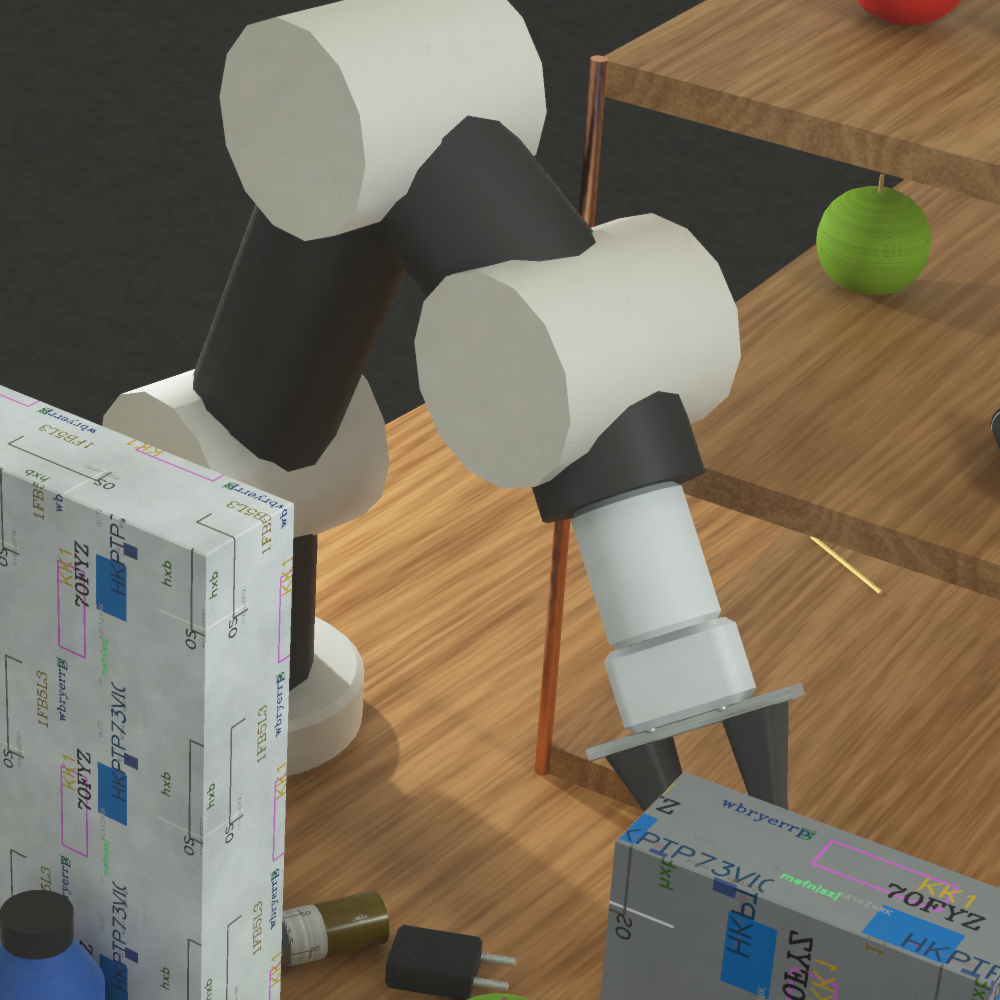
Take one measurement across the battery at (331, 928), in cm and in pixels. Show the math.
Actual size ≈ 2.5 cm
Edges: (325, 901), (338, 954)
Size in the image = √((338 - 325)² + (954 - 901)²) = 55 px
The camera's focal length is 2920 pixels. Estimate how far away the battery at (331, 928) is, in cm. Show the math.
Distance = focal length × actual size / size in the image = 2920 × 2.5 / 55 = 132.7 cm
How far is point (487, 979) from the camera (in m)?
1.357
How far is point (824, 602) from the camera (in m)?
1.663
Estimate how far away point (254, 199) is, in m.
1.316
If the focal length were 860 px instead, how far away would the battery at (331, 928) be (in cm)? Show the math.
Distance = focal length × actual size / size in the image = 860 × 2.5 / 55 = 39.1 cm
